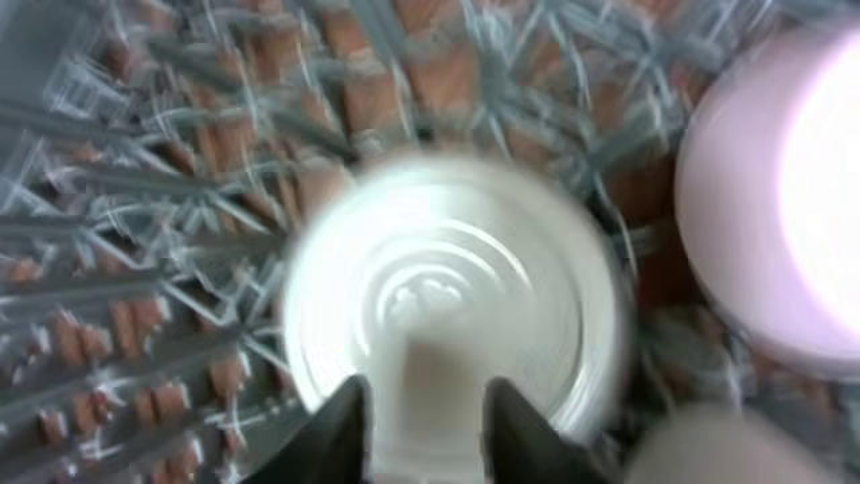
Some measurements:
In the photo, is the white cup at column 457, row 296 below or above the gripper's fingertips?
above
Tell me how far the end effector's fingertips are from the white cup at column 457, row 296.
1.3 in
